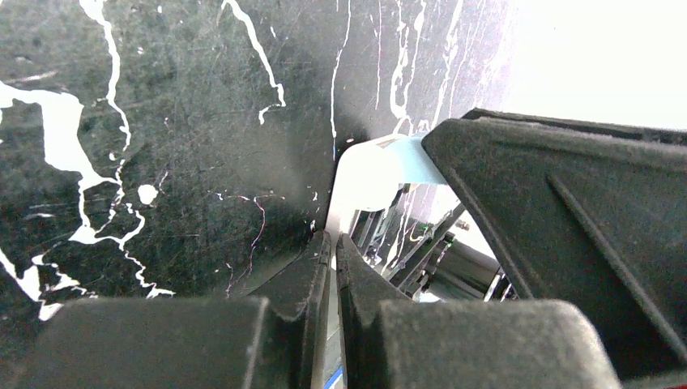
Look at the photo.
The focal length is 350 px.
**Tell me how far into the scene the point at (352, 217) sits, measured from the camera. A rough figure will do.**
0.16 meters or so.

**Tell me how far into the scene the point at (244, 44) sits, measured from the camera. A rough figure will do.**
0.08 meters or so.

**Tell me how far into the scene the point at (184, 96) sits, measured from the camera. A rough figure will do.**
0.07 meters or so.

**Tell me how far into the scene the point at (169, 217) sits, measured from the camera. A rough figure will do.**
0.08 meters or so.

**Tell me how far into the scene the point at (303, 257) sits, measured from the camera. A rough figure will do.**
0.11 meters or so.

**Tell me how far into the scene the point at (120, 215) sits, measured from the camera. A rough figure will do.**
0.07 meters or so.

